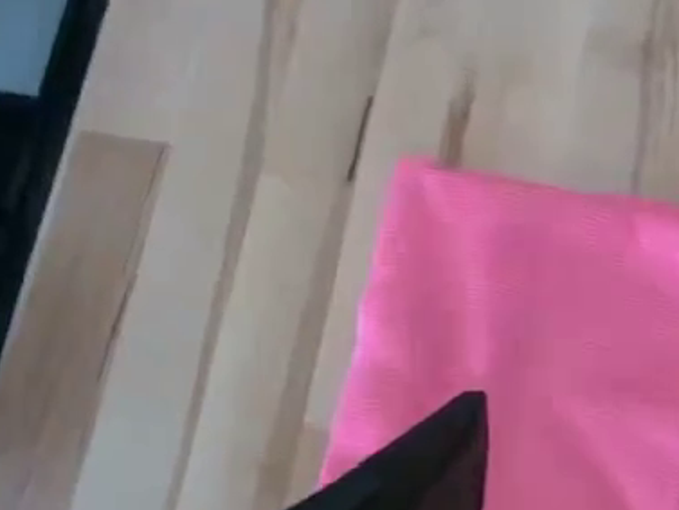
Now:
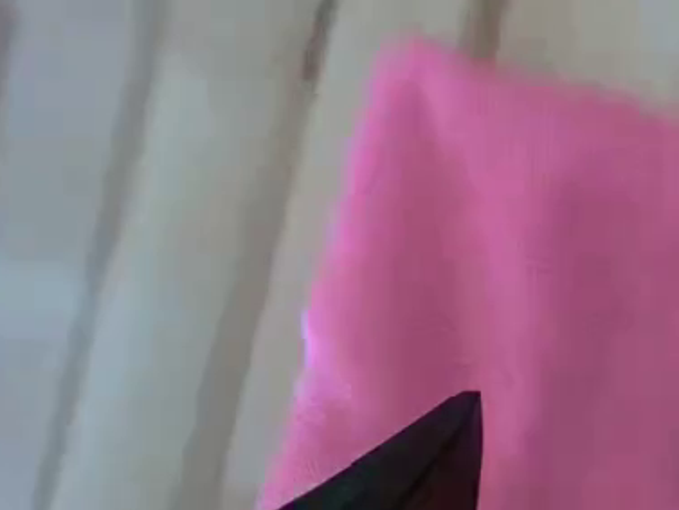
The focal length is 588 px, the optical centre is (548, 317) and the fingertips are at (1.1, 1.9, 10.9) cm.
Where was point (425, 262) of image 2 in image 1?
[428, 281]
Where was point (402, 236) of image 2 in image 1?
[414, 269]
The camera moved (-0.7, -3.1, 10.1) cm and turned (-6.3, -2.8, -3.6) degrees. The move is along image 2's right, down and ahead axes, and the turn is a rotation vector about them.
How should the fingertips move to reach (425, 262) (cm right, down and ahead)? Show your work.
Match in image 1: (428, 281)
Lens distortion: small
With the camera's turn undone = (428, 281) rotated by (6.3, 2.8, 3.6) degrees = (461, 209)
Parallax in y = 209 - 262 = -53 px
Pixels from centre = 209 - 317 = -108 px
Depth = (focal length * move down - pixels from centre * move ahead) / parallax = (588 * (-3.1) - (-108) * 10.1) / (-53) = (-1822.8 - (-1090.8)) / (-53) = -732 / (-53) = 13.8 cm
Right of the camera = (x - centre x) * depth / focal length = (425 - 548) * 13.8 / 588 = -2.9 cm
Down from the camera = (y - centre y) * depth / focal length = (262 - 317) * 13.8 / 588 = -1.3 cm
Offset = (right, down, depth) - fingertips = (-2.9, -1.3, 13.8) - (1.1, 1.9, 10.9) = (-4.0, -3.2, 2.9) cm
Would closing now pinch that exact spot? no
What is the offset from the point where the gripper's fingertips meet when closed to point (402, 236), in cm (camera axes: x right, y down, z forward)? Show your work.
Match in image 1: (414, 269)
Lens distortion: small
With the camera's turn undone = (414, 269) rotated by (6.3, 2.8, 3.6) degrees = (447, 196)
Parallax in x = 447 - 402 = 45 px
Pixels from centre = 447 - 548 = -101 px
Depth = (focal length * move right - pixels from centre * move ahead) / parallax = (588 * (-0.7) - (-101) * 10.1) / 45 = (-411.6 - (-1020.1)) / 45 = 608.5 / 45 = 13.5 cm
Right of the camera = (x - centre x) * depth / focal length = (402 - 548) * 13.5 / 588 = -3.4 cm
Down from the camera = (y - centre y) * depth / focal length = (236 - 317) * 13.5 / 588 = -1.9 cm
Offset = (right, down, depth) - fingertips = (-3.4, -1.9, 13.5) - (1.1, 1.9, 10.9) = (-4.5, -3.8, 2.6) cm
Would closing now pinch that exact spot? no
